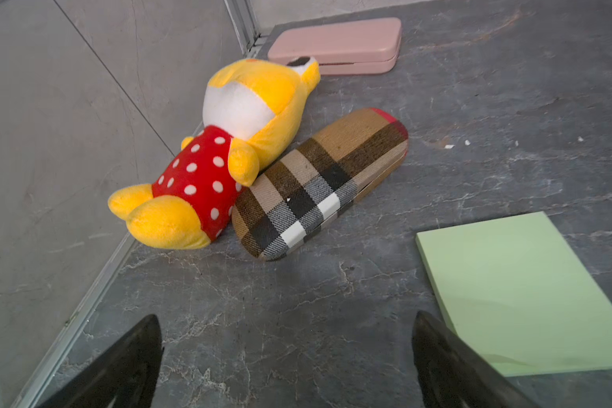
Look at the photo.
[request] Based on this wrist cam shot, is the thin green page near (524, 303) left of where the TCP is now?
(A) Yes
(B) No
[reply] B
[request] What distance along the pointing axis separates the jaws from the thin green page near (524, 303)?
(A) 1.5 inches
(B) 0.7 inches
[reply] A
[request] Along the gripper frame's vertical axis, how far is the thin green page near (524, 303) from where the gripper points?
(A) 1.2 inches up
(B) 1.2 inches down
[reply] B
